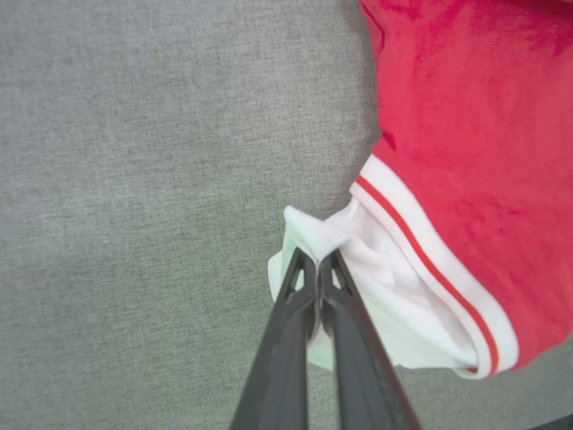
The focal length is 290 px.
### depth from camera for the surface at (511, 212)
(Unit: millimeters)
140 mm

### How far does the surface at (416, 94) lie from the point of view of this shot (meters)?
0.135 m

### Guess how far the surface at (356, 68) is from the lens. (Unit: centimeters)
14.1 cm

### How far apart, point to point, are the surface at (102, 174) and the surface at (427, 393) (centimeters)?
19.6 cm

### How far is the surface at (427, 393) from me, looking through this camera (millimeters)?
152 mm

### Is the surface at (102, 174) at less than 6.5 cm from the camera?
No

